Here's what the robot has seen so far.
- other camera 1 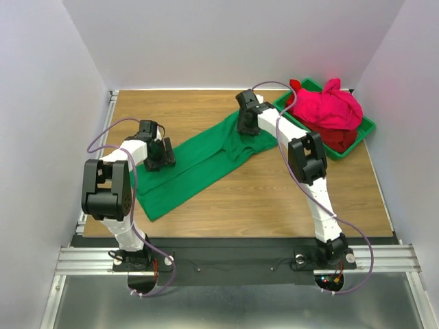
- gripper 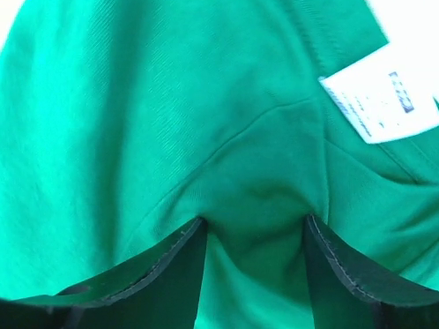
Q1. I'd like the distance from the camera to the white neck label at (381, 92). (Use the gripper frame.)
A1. 5.0 in

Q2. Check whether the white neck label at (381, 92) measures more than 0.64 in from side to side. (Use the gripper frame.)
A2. yes

